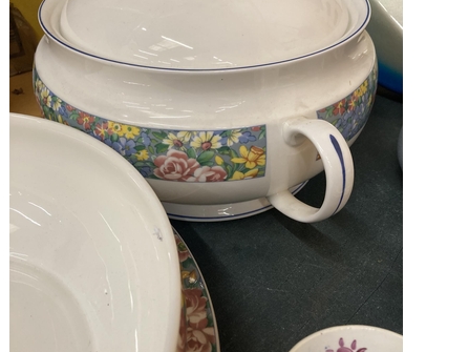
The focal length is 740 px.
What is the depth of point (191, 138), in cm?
46.5
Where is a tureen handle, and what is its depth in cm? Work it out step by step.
Location: (331, 165)
Opposite edges: (314, 222), (323, 120)
Size in the image = √((323 − 314)² + (222 − 120)²) = 102 px
Actual size ≈ 6.3 cm
Distance = focal length × actual size ÷ size in the image = 740 × 6.3 ÷ 102 = 45.7 cm
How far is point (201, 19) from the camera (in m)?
0.471
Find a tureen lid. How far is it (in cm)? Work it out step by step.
Location: (201, 3)
Opposite edges: (40, 12), (342, 1)
Size in the image = √((342 − 40)² + (12 − 1)²) = 302 px
Actual size ≈ 20.1 cm
Distance = focal length × actual size ÷ size in the image = 740 × 20.1 ÷ 302 = 49.3 cm
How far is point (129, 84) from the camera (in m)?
0.472
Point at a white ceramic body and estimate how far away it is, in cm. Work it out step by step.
Location: (224, 107)
Opposite edges: (38, 95), (365, 117)
Size in the image = √((365 − 38)² + (117 − 95)²) = 328 px
Actual size ≈ 21.3 cm
Distance = focal length × actual size ÷ size in the image = 740 × 21.3 ÷ 328 = 48.1 cm
